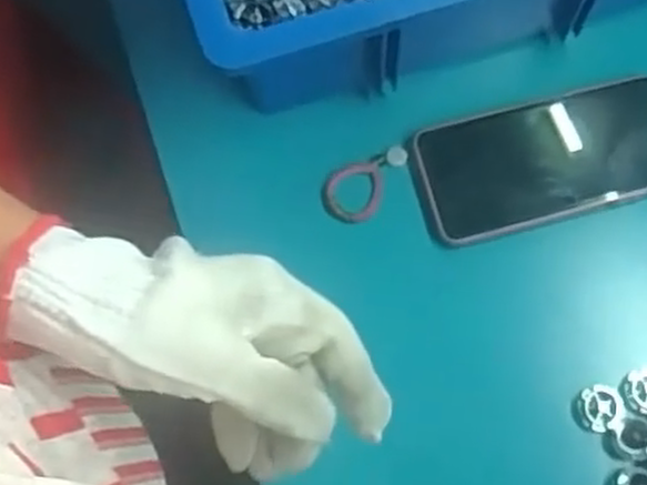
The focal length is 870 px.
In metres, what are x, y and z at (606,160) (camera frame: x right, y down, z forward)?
(0.184, -0.054, 0.546)

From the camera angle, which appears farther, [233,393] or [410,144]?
[410,144]

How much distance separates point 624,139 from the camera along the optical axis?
21.58 inches

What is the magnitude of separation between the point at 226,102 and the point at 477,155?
16.6cm

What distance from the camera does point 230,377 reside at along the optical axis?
1.123ft

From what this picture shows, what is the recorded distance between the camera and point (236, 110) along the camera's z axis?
575 mm

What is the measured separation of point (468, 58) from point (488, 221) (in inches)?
4.87

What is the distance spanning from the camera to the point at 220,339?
34.3cm

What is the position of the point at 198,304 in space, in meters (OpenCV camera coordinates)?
(-0.048, 0.024, 0.345)

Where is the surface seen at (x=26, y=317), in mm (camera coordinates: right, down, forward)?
(-111, 29, 346)

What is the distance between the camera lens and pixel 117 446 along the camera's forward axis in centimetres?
39.2

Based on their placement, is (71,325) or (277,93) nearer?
(71,325)

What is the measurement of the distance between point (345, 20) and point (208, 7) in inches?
2.81

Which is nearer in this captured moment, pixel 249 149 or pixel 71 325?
pixel 71 325

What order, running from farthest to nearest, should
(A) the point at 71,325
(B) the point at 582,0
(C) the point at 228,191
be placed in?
(C) the point at 228,191 > (B) the point at 582,0 > (A) the point at 71,325

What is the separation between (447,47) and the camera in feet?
1.903

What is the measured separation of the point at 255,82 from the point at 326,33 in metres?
0.113

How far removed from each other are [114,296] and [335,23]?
0.198 meters

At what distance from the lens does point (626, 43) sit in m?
0.592

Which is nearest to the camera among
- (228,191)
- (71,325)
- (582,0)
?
(71,325)

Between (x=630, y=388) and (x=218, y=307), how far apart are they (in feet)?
0.922

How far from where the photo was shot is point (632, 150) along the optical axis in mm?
543

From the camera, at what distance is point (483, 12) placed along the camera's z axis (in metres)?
0.576
